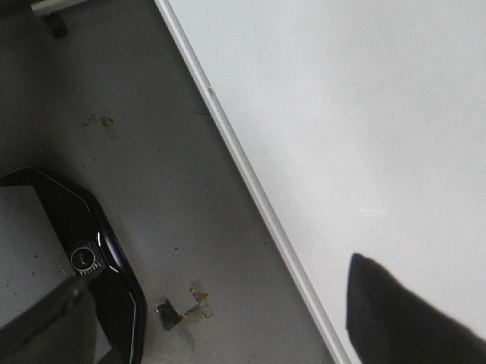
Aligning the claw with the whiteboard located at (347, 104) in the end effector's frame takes 10 centimeters right and 2 centimeters up.
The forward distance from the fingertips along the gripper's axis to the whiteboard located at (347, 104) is 24 centimeters.
